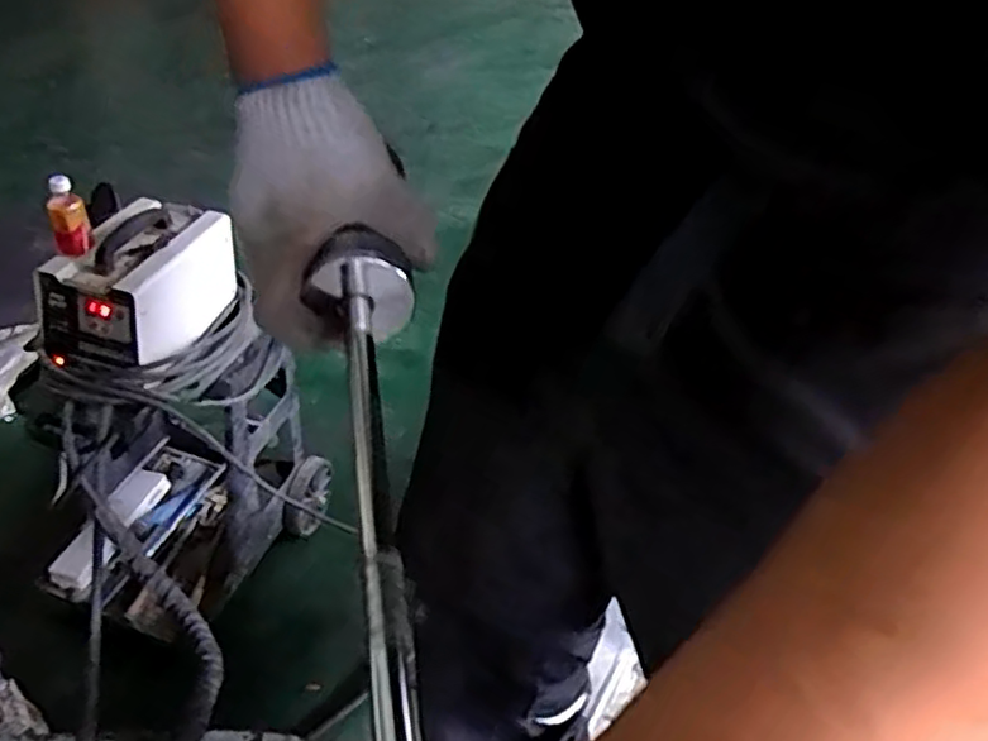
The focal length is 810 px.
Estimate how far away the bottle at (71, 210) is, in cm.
137.4
